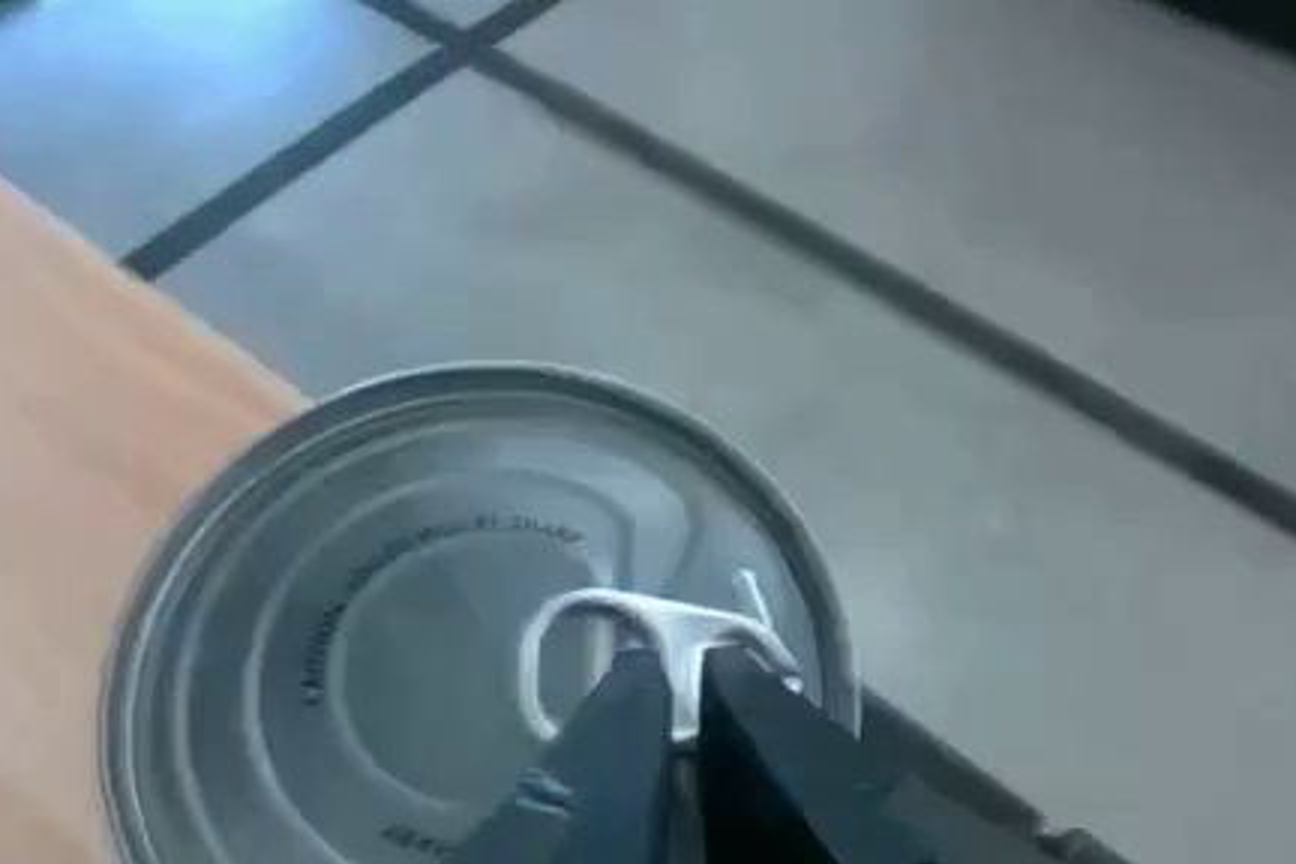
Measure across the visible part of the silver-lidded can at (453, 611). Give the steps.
True size ≈ 9.2 cm
Opposite edges: (102, 737), (780, 495)
Apparent size = √((780 - 102)² + (737 - 495)²) = 720 px
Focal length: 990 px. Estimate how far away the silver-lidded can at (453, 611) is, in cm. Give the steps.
Depth = focal length × true size / apparent size = 990 × 9.2 / 720 = 12.7 cm
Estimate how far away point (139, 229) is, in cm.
156.9
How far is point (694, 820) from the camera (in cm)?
10.8
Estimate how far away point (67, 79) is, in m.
1.754
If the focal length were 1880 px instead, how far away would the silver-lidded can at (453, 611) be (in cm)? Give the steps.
Depth = focal length × true size / apparent size = 1880 × 9.2 / 720 = 24.0 cm
